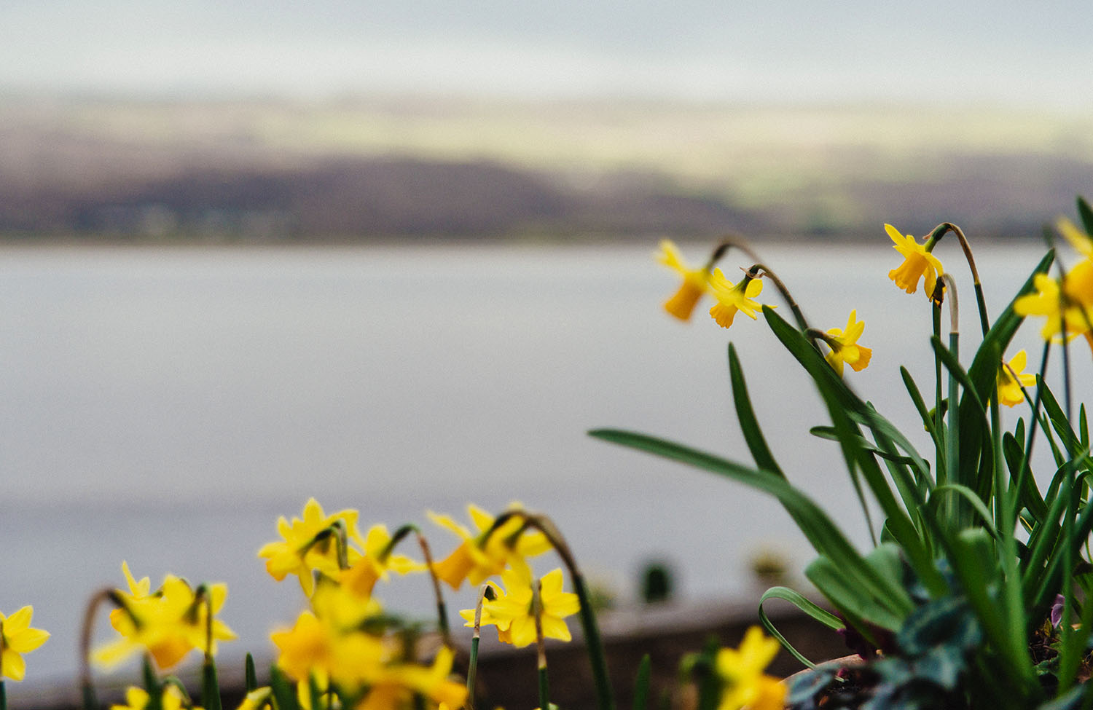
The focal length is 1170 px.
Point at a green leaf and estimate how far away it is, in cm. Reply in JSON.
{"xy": [790, 502], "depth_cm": 79.9}
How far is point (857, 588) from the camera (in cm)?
81.4
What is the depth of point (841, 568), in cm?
80.5
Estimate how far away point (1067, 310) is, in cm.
78.2
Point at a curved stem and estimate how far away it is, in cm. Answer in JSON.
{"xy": [431, 574], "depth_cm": 77.8}
